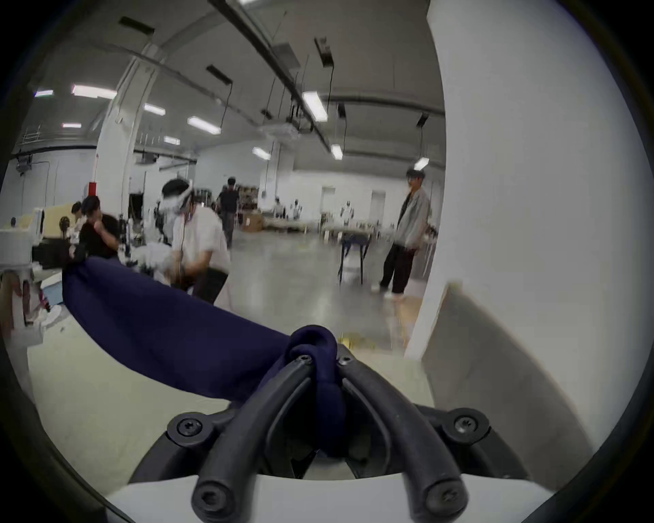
| the surface at [211, 234] depth value (cm) | 111 |
| the surface at [394, 292] depth value (cm) | 244 |
| the surface at [321, 286] depth value (cm) | 278 |
